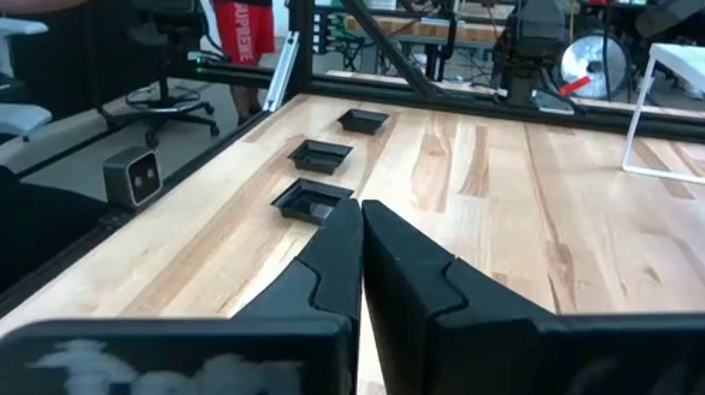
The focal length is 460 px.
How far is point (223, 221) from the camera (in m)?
0.43
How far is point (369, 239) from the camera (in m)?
0.09
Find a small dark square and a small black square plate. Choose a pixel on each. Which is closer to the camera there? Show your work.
Small dark square: at (362, 121), depth ≈ 67.4 cm
Small black square plate: at (308, 200), depth ≈ 44.9 cm
Compare the depths: 44.9 < 67.4
Answer: small black square plate
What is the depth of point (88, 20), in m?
3.19
